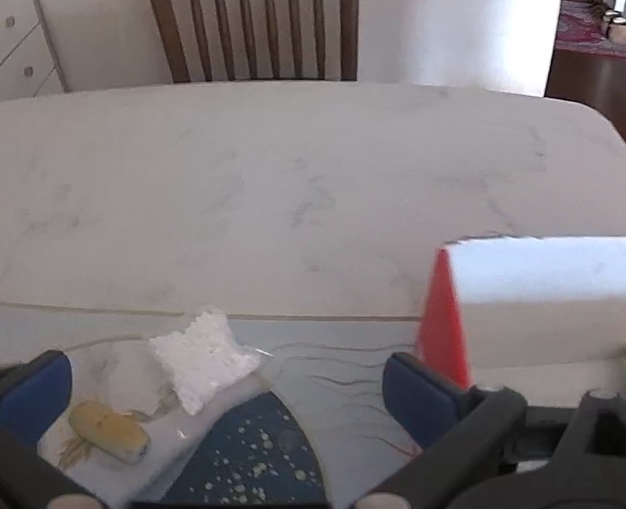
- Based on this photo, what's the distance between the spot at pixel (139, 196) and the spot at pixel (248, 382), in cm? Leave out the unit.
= 19.1
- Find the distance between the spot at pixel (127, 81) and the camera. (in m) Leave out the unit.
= 1.193
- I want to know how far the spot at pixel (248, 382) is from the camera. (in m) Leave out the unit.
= 0.298
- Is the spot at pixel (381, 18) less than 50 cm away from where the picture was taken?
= no
